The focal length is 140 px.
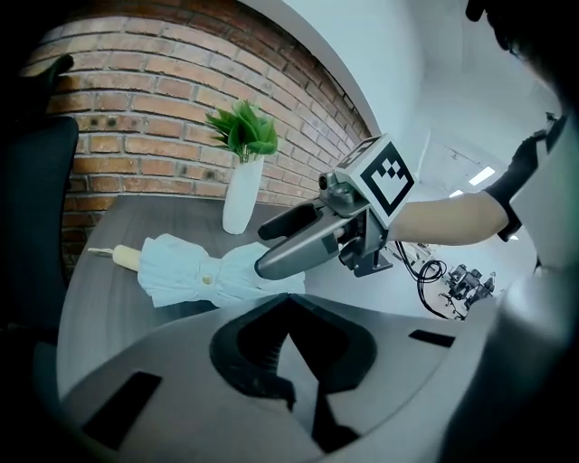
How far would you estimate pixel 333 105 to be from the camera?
0.538 m

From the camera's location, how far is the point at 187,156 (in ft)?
1.134

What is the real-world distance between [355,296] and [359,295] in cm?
2.2

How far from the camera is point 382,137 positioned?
9.7 centimetres

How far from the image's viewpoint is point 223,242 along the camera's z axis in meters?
0.305

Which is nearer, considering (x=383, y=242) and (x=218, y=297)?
(x=383, y=242)

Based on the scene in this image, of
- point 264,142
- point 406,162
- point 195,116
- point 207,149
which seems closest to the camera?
point 406,162

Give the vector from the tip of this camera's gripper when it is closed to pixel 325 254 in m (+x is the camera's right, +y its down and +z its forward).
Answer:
(0.027, -0.029, 0.018)

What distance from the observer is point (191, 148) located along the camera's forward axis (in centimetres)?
33.9

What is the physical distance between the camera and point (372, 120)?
2.000 feet

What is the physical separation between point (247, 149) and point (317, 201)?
179 millimetres

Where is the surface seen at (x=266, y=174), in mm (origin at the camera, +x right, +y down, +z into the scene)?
(-100, -239, 569)

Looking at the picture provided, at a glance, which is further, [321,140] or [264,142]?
[321,140]

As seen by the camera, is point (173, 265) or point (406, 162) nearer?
point (406, 162)

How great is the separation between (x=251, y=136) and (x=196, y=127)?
282 mm

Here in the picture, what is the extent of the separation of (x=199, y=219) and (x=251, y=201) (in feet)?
0.539

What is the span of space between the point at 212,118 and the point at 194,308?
32.3 centimetres

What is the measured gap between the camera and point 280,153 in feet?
1.792

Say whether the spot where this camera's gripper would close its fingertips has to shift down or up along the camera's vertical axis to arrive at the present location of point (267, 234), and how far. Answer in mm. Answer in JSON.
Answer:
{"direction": "up", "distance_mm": 45}

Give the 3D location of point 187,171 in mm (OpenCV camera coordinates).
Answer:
(-334, -192, 369)

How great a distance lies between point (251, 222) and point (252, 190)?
5.88 inches

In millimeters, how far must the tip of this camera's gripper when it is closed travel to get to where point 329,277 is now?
274

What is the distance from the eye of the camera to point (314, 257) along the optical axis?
4.94 inches

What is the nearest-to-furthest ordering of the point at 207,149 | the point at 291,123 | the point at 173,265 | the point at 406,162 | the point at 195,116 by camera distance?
the point at 406,162 < the point at 173,265 < the point at 195,116 < the point at 207,149 < the point at 291,123

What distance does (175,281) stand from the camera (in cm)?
13.0

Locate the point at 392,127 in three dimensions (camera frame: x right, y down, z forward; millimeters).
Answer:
(779, -773, 746)

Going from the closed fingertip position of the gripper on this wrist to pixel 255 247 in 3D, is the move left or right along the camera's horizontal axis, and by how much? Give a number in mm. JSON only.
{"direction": "left", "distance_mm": 57}
